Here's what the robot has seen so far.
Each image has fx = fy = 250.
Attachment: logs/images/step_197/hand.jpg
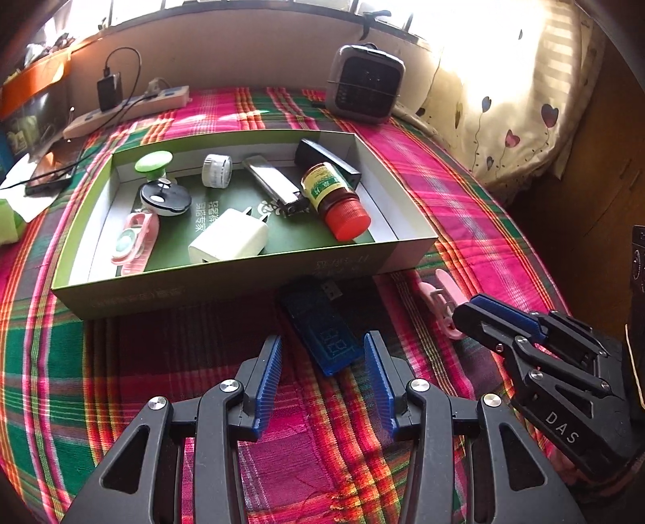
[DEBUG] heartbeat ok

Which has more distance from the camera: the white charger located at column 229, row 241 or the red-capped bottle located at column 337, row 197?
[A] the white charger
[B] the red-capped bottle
B

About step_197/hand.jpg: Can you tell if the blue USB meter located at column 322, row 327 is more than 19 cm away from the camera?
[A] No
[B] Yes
A

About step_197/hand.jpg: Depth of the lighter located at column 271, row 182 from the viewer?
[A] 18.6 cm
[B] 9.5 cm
A

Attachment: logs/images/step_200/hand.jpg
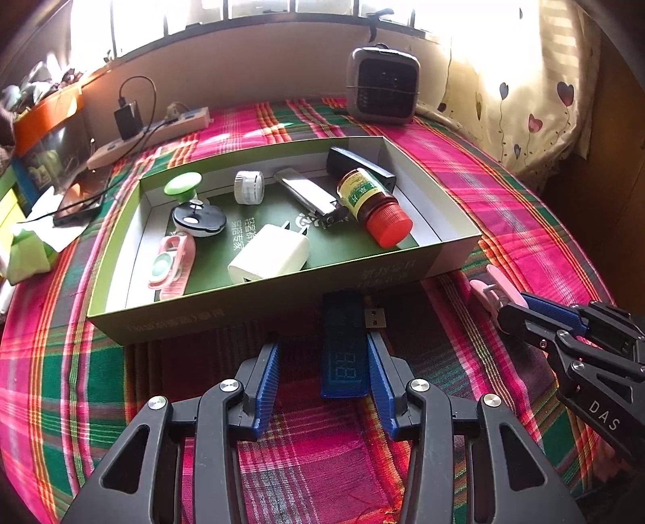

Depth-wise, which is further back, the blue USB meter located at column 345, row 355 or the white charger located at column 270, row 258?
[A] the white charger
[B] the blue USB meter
A

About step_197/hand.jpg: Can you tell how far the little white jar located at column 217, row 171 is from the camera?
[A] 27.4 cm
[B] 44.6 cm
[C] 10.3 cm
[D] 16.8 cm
D

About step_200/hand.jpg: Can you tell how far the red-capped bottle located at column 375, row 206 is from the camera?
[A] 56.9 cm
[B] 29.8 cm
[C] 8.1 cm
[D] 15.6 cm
D

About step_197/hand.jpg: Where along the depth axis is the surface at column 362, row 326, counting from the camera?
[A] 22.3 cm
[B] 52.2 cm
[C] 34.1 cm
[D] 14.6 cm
D

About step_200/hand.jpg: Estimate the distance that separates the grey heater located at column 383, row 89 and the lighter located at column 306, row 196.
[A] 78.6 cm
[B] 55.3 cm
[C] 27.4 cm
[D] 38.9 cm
C

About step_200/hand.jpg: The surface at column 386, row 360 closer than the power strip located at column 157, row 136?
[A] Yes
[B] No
A

